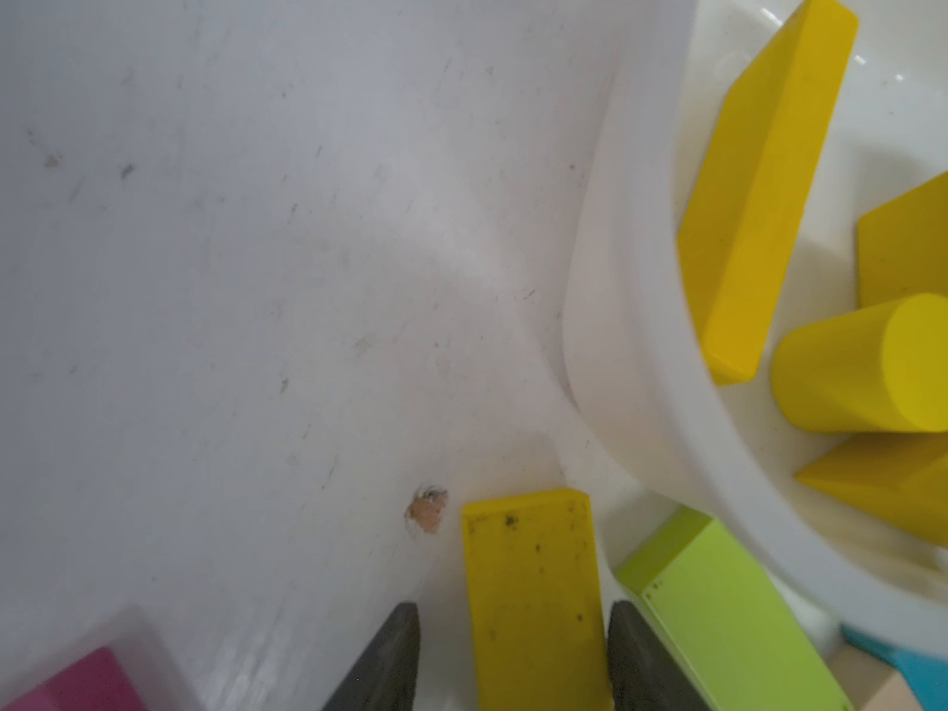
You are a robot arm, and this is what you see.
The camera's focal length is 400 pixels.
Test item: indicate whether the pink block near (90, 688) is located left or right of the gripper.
left

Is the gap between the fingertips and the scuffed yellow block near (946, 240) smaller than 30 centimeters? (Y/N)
Y

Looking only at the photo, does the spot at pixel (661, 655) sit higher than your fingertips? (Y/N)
N

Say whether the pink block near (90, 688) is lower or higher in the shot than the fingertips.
lower

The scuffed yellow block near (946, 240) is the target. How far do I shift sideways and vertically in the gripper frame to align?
12.1 centimeters right; 7.2 centimeters up

